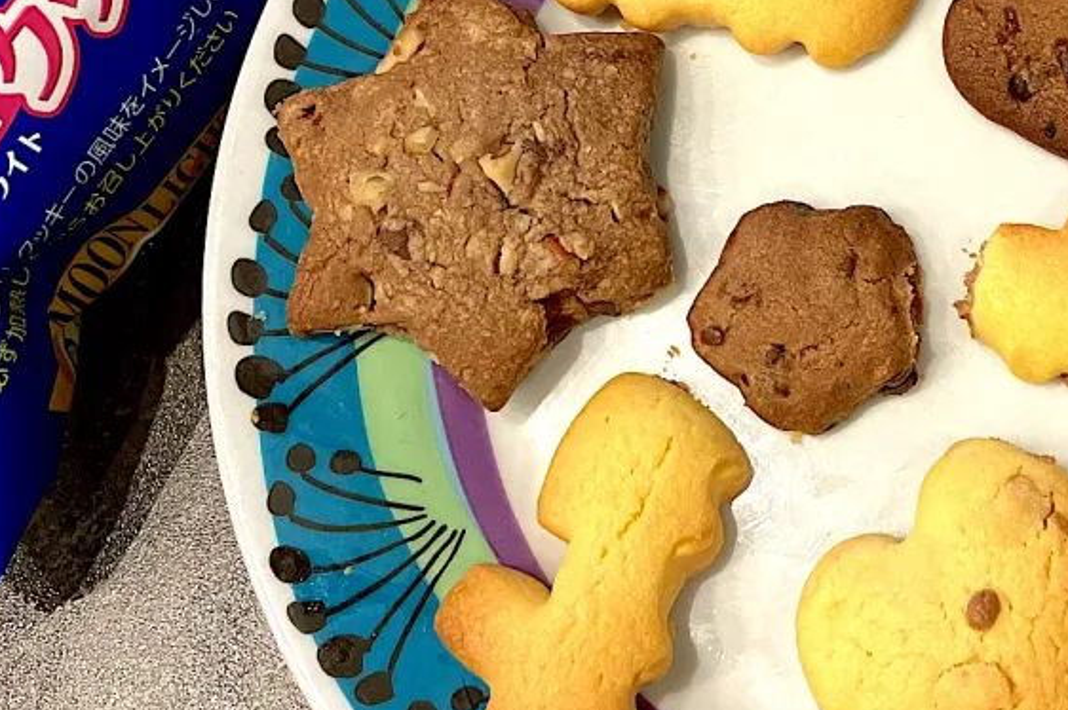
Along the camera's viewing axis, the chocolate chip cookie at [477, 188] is 34.6cm out.
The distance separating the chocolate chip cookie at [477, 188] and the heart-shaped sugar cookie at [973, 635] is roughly 10.1cm.
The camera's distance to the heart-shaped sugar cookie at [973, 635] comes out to 33.0cm.
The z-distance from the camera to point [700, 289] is 35.4cm.
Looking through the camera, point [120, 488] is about 38.8cm away.
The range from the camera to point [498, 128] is 34.7cm.
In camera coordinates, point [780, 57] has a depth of 36.1cm.
